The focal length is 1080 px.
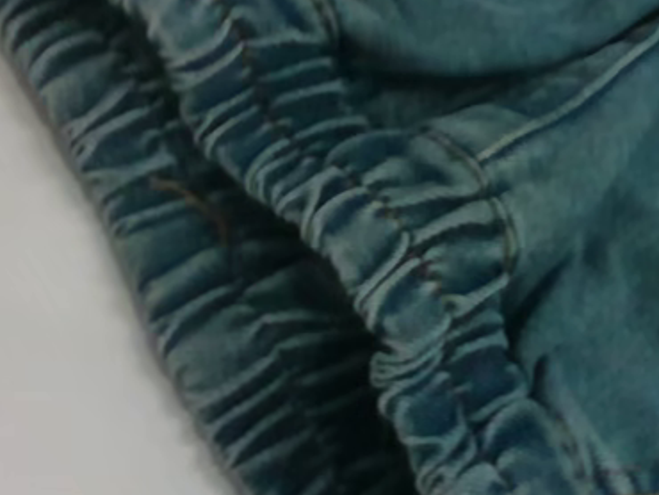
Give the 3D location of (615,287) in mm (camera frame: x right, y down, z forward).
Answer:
(73, 10, 274)

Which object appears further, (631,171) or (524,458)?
(631,171)

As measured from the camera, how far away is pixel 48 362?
20.5cm

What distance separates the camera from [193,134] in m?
0.23

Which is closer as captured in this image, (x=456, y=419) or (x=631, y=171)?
(x=456, y=419)

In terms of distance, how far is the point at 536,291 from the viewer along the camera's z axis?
0.853 feet

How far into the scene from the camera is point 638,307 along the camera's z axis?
0.899 ft

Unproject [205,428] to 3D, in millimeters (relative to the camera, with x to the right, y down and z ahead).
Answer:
(-23, 34, 210)

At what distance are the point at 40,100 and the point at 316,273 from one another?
0.07 m

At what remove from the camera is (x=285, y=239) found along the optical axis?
0.23 metres

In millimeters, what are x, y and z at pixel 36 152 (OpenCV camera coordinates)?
(-58, -19, 222)

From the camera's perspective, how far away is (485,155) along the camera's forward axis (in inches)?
9.68

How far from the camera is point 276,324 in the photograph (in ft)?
0.72

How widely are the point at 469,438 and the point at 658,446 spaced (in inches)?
2.53

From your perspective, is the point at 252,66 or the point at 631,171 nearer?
the point at 252,66

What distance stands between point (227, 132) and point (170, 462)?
67 millimetres

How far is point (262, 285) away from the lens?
0.732ft

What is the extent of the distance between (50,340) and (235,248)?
0.134 feet

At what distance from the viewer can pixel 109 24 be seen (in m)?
0.23

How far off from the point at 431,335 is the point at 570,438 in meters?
0.05

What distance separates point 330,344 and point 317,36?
0.07 meters
